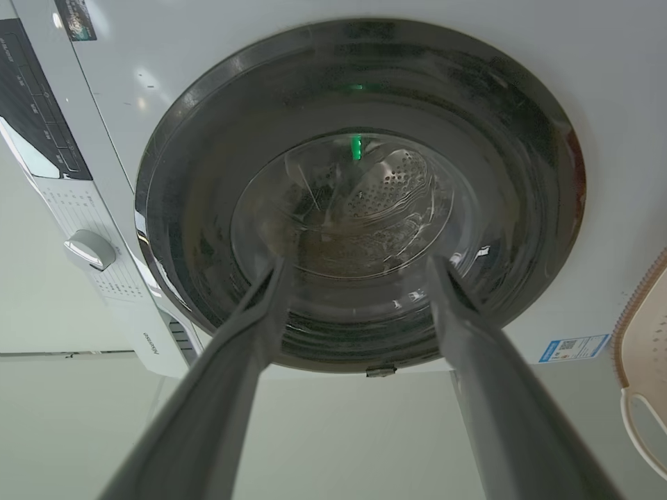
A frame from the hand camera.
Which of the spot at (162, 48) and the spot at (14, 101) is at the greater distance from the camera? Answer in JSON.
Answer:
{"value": "spot at (14, 101)"}
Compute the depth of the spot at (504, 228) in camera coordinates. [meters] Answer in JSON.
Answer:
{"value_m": 0.383}
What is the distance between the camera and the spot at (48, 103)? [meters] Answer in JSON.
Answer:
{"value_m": 0.356}
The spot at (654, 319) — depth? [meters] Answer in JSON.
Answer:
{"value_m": 0.400}
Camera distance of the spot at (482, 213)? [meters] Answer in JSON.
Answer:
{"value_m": 0.381}
